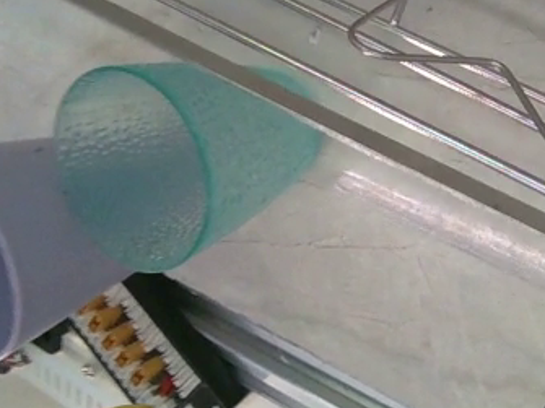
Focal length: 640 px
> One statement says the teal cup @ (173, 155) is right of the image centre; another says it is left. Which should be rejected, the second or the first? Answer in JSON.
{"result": "the first"}
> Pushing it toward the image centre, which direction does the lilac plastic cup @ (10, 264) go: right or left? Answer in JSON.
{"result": "right"}
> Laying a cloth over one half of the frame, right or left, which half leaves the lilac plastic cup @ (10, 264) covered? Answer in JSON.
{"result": "left"}
